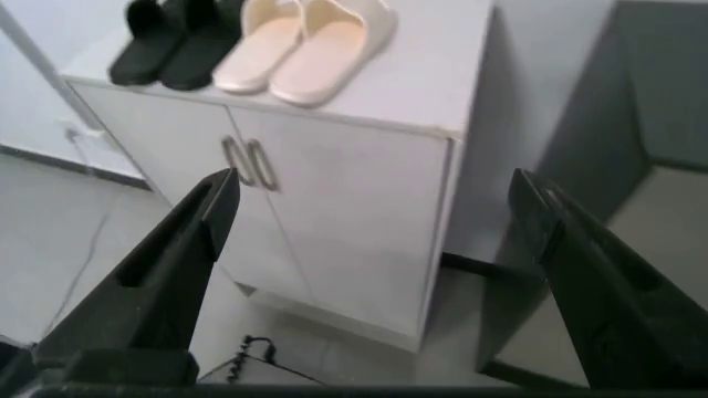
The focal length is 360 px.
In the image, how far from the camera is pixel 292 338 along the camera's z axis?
2.940ft

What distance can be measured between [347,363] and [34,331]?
856 millimetres

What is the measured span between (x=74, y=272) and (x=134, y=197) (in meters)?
0.271

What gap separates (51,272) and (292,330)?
76.7 cm

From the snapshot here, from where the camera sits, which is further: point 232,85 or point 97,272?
point 97,272

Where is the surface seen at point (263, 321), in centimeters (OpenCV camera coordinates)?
(-22.7, 31.5, 92.3)

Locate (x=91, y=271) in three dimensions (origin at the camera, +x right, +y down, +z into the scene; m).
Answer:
(-0.765, 0.214, 1.047)

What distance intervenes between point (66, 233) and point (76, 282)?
0.191 m

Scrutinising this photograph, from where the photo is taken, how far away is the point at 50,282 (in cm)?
104.3

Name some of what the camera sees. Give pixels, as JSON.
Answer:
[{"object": "handles", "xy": [249, 164]}]

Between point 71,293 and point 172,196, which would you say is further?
point 71,293

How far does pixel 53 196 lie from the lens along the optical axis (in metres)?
1.204

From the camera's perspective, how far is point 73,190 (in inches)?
47.48

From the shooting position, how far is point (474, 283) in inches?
34.70

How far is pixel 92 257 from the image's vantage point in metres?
1.071

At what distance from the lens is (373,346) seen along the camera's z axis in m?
0.868

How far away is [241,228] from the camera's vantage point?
2.086 feet

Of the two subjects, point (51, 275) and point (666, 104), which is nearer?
point (666, 104)
